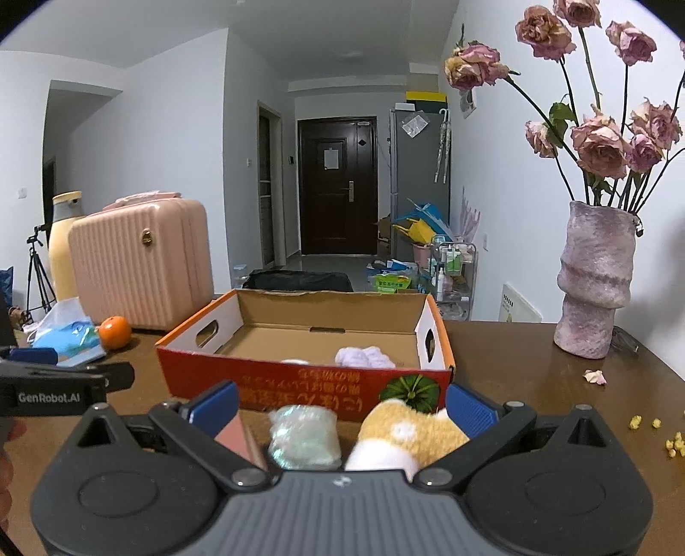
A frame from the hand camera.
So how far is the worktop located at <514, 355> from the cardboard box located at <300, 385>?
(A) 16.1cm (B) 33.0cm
B

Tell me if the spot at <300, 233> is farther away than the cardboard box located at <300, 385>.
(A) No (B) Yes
B

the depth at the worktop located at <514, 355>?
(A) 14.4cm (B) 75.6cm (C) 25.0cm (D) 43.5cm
D

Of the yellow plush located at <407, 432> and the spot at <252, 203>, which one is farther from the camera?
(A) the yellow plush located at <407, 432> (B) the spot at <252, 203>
B

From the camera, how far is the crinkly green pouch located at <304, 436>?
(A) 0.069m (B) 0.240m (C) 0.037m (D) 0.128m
B

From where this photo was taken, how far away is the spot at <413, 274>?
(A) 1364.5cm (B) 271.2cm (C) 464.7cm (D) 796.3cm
B

